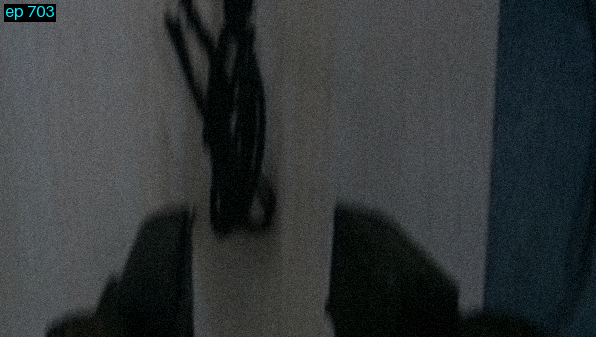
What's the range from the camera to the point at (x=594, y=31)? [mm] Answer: 195 millimeters
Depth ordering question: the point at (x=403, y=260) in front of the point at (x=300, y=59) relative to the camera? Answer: yes
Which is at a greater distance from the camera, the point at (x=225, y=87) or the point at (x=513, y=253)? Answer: the point at (x=513, y=253)
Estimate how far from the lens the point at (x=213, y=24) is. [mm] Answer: 120 millimeters
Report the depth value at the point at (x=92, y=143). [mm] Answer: 117 millimeters
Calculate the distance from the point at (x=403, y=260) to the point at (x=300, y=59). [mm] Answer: 61 millimeters
